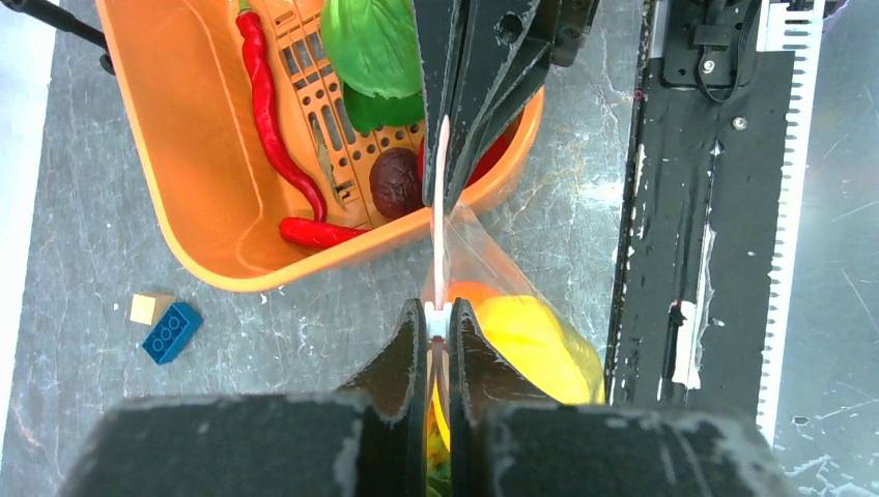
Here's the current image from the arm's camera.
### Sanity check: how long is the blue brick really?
About 7.2 cm

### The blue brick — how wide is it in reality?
About 3.8 cm

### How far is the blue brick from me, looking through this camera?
About 48.1 cm

